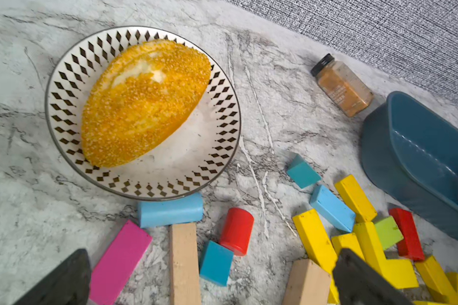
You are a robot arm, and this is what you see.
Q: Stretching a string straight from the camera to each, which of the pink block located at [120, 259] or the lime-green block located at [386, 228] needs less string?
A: the pink block
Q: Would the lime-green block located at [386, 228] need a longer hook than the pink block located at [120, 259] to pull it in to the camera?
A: yes
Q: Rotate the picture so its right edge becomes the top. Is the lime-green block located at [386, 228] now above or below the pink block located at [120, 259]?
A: above
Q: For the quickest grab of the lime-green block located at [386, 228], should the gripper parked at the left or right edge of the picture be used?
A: right
